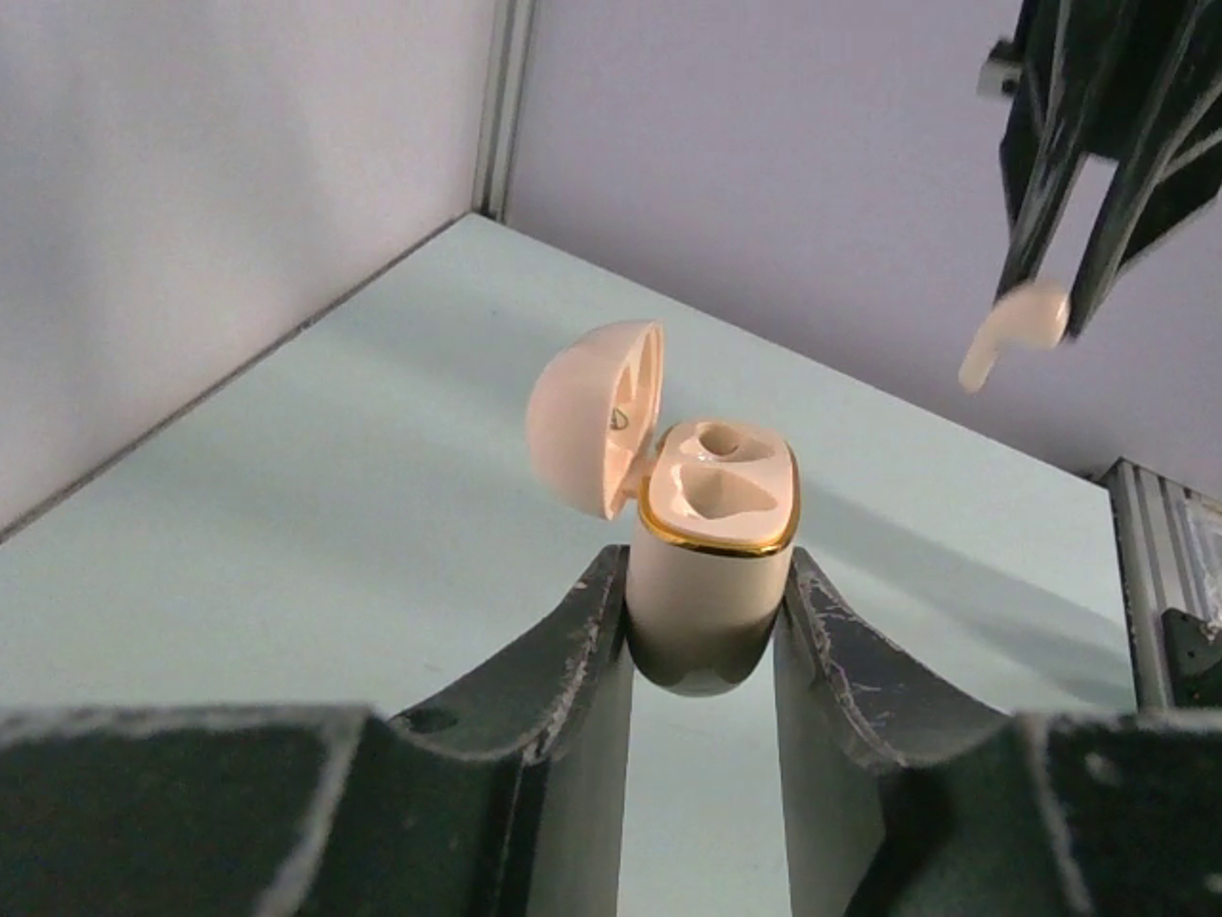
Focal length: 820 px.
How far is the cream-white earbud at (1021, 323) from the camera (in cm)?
19.8
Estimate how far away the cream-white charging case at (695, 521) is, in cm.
11.5
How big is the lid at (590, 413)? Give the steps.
Physical span ≈ 2.6 cm
Opposite edges: (567, 501), (616, 322)
Apparent span = √((616 − 567)² + (501 − 322)²) = 186 px
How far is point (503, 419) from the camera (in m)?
0.630
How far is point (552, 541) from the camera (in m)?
0.562
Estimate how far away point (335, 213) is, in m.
0.626
